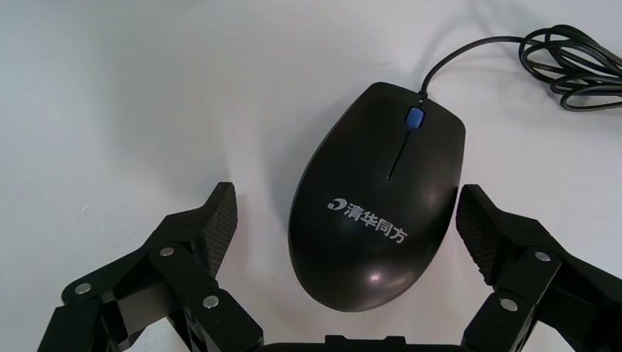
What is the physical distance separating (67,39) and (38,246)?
0.117m

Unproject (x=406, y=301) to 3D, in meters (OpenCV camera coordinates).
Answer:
(0.044, 0.058, 0.163)

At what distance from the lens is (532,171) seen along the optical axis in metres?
0.197

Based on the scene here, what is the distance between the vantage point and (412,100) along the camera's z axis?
155 mm

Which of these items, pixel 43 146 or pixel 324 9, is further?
pixel 324 9

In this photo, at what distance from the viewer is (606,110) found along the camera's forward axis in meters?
0.222

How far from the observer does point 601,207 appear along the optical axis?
192 mm

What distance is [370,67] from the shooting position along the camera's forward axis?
21.9 cm

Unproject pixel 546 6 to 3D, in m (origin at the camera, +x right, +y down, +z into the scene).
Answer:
(0.178, -0.128, 0.259)

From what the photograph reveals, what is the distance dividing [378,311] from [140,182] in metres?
0.128

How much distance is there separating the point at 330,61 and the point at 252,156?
79mm

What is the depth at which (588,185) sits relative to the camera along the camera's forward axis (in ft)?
0.648

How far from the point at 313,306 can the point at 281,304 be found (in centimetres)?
1.5

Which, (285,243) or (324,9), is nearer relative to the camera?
(285,243)

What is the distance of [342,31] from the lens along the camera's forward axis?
229 millimetres

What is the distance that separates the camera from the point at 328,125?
19.9 cm

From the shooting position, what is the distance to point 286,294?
6.31 inches

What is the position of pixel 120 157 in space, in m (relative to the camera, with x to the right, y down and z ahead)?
(-0.094, -0.009, 0.181)

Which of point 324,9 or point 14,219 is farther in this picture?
point 324,9

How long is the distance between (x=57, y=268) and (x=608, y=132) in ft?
1.017

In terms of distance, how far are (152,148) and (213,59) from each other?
2.52 inches
